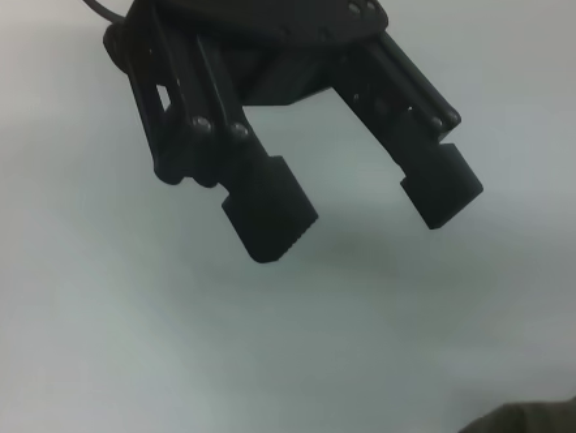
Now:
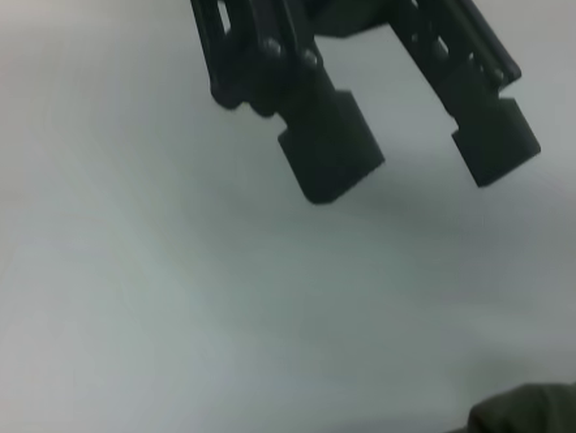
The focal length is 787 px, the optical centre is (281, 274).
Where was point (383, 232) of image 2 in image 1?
[351, 282]
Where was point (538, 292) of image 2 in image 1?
[506, 324]
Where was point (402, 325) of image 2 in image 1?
[376, 370]
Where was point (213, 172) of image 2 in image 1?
[182, 243]
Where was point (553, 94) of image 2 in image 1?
[502, 134]
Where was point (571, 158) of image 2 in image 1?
[525, 192]
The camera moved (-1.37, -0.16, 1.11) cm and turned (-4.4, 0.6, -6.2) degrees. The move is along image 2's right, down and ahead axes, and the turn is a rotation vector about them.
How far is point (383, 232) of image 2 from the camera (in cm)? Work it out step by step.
In image 1: (351, 282)
Lens distortion: small
Corrected for the turn = (351, 282) rotated by (4.4, -0.6, 6.2) degrees = (345, 229)
Parallax in x = 345 - 383 = -38 px
Pixels from centre = 345 - 281 = 64 px
Depth = (focal length * move right - pixels from centre * move ahead) / parallax = (787 * (-1.37) - 64 * 1.11) / (-38) = (-1078.19 - 71.04) / (-38) = -1149.23 / (-38) = 30.2 cm
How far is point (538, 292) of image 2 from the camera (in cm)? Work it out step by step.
In image 1: (506, 324)
Lens distortion: small
Corrected for the turn = (506, 324) rotated by (4.4, -0.6, 6.2) degrees = (493, 287)
Parallax in x = 493 - 538 = -45 px
Pixels from centre = 493 - 281 = 212 px
Depth = (focal length * move right - pixels from centre * move ahead) / parallax = (787 * (-1.37) - 212 * 1.11) / (-45) = (-1078.19 - 235.32) / (-45) = -1313.51 / (-45) = 29.2 cm
